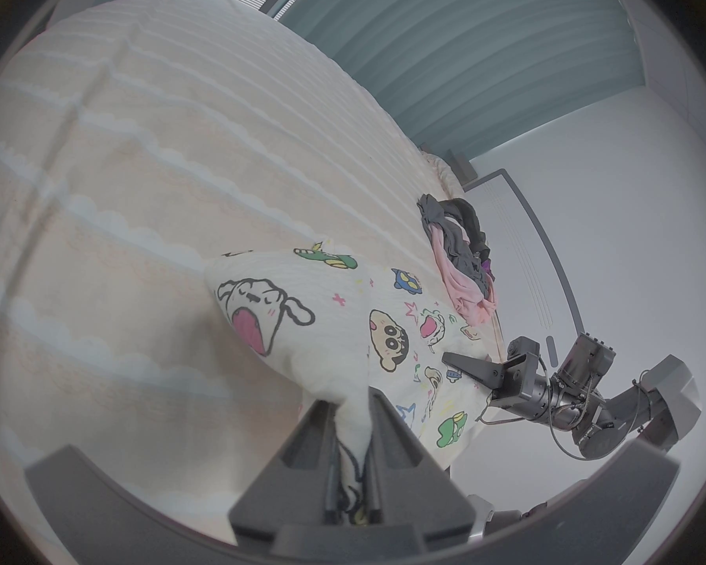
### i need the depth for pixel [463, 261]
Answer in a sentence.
I'd say 53.3 centimeters.

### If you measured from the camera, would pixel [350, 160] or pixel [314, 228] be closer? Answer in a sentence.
Pixel [314, 228] is nearer.

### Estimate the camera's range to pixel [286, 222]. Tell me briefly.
18.9 centimeters, roughly.

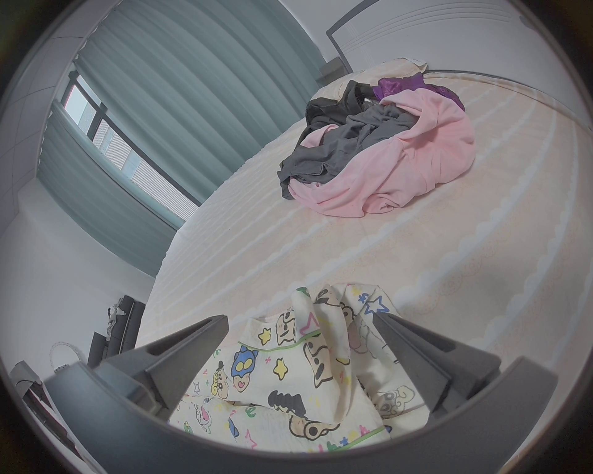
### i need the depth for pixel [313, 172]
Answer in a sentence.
I'd say 29.1 centimeters.

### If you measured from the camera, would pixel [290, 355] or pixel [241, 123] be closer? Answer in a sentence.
Pixel [290, 355] is nearer.

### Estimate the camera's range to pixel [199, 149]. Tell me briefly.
116.6 centimeters, roughly.

